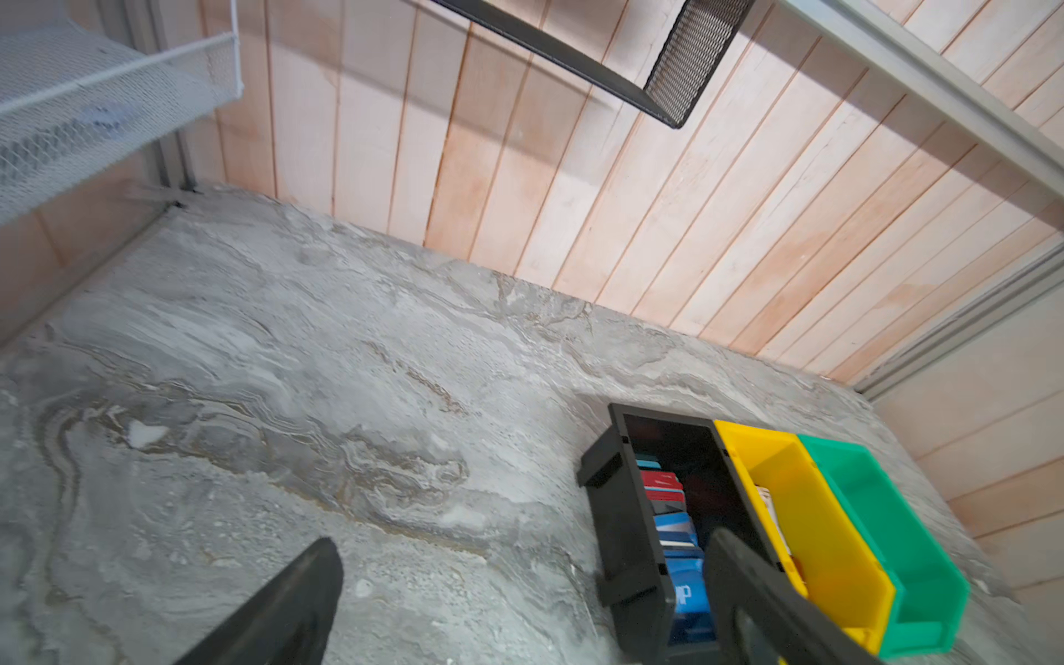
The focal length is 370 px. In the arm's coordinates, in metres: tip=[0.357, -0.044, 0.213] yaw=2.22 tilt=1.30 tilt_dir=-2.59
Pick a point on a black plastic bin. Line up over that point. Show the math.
Black plastic bin: at (681, 439)
Spot straight below the gripper: below the picture
Gap right in the picture ≈ 0.226 m
Gap up in the picture ≈ 0.174 m
Picture right, in the arm's axes = (cos(yaw), sin(yaw)) = (cos(2.22), sin(2.22)) = (-0.605, 0.797)
Picture up, in the arm's axes = (-sin(yaw), cos(yaw)) = (-0.797, -0.605)
Move = gap right × picture right + gap up × picture up = 0.226 × (-0.605, 0.797) + 0.174 × (-0.797, -0.605) = (-0.275, 0.075) m
New position = tip + move = (0.357, -0.044) + (-0.275, 0.075) = (0.082, 0.031) m
Length of the move = √((-0.275)² + 0.075²) = 0.285 m
Lined up to begin with (within 0.02 m)? 0.285 ≥ 0.02, so no
